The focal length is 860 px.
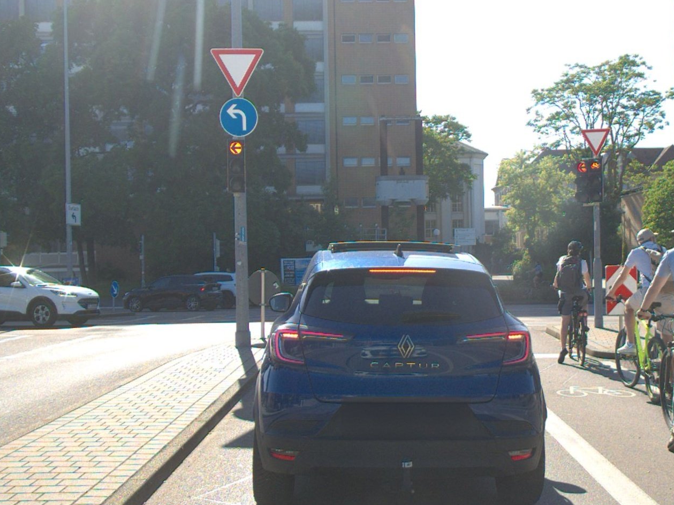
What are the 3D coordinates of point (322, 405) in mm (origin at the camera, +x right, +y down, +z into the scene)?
(-80, 812, 4825)

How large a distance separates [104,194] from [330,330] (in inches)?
1829

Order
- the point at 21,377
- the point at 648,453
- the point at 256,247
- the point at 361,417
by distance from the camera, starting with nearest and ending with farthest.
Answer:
the point at 361,417 < the point at 648,453 < the point at 21,377 < the point at 256,247

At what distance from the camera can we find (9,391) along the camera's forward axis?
418 inches

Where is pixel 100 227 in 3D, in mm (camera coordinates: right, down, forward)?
(-13815, -1391, 51636)

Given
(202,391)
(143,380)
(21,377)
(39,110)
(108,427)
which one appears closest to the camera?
(108,427)

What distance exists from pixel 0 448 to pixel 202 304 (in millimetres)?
30328

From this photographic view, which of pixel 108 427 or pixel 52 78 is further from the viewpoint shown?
pixel 52 78

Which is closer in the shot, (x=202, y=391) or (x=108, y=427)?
(x=108, y=427)

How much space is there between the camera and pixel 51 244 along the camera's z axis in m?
55.3

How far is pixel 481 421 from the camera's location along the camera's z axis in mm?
4933

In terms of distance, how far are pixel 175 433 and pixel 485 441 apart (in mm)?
3182

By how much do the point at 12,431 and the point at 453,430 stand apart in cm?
481

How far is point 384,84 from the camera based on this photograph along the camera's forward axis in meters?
79.7

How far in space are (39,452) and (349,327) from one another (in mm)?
2762

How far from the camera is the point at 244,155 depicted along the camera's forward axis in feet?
179

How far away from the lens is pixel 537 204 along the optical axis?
74970 millimetres

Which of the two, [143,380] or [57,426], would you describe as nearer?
[57,426]

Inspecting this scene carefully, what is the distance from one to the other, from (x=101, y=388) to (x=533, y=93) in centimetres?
6195

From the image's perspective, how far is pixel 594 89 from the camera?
64.8 m

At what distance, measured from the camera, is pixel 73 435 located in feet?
22.9

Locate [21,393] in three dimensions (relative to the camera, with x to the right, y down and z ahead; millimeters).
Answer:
(-3668, 1567, 10335)

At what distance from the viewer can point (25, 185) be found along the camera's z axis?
53046mm
